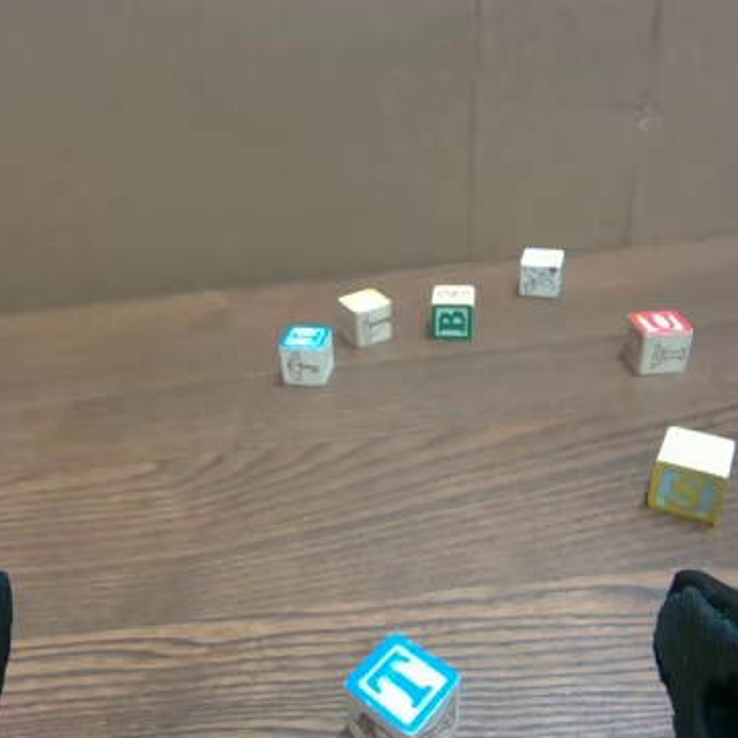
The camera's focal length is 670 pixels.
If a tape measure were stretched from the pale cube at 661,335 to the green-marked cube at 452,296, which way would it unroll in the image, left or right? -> left
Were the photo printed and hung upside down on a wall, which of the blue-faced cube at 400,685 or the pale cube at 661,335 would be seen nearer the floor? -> the pale cube
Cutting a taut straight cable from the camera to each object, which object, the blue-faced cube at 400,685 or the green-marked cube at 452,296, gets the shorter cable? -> the blue-faced cube
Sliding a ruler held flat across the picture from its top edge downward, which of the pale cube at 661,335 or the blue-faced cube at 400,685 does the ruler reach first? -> the pale cube
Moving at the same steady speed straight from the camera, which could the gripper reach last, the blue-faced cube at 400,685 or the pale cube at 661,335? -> the pale cube
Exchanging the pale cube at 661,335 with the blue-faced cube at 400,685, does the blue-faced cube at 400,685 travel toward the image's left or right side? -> right
